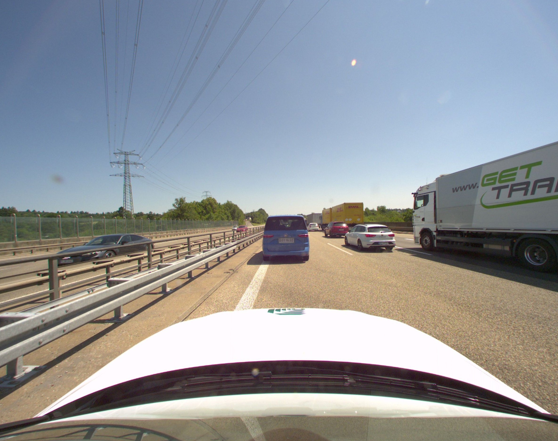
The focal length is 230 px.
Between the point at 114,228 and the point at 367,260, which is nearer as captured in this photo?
the point at 367,260

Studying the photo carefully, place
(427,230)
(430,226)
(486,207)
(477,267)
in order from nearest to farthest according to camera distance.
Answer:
(477,267), (486,207), (430,226), (427,230)

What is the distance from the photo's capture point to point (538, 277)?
587cm

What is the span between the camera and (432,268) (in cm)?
718

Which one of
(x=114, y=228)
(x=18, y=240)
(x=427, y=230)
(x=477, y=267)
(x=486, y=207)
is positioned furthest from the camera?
(x=114, y=228)

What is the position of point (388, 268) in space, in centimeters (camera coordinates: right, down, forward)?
(359, 154, 745)

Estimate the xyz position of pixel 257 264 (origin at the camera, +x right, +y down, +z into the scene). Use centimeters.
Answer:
(-80, 162, 859)

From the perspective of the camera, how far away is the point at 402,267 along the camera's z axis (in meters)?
7.44

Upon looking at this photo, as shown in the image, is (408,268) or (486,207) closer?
(408,268)

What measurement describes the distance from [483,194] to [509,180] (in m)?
0.93

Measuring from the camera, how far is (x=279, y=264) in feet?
27.7

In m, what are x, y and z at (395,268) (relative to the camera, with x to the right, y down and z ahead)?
(3.80, 1.54, 7.37)

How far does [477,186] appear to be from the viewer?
858 centimetres

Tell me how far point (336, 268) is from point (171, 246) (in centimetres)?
734

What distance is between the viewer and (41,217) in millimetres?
23138

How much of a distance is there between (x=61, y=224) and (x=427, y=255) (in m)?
33.7

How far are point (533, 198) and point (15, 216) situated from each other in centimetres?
3461

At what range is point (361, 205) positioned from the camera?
29.5 m

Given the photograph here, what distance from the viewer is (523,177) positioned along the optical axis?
6.96 meters

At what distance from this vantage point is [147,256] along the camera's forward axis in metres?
7.82

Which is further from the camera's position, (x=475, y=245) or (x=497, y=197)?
(x=475, y=245)

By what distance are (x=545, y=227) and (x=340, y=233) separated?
623 inches

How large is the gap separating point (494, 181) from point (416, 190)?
16.3 feet
